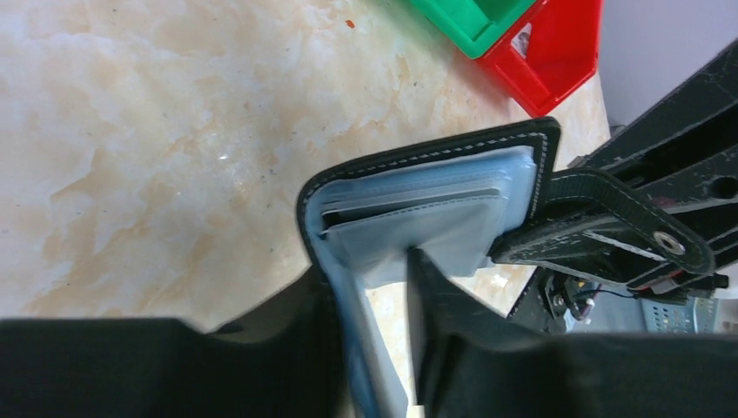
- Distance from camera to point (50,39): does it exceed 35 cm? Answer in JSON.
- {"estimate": false}
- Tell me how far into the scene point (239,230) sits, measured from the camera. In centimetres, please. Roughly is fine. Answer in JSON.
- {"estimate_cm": 21}
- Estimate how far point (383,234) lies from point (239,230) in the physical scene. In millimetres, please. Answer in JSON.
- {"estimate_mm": 114}
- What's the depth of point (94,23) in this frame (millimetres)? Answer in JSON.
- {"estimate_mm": 161}
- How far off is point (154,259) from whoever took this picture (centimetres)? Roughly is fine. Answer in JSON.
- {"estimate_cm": 18}
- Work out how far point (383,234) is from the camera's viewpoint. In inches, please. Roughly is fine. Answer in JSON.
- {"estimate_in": 5}
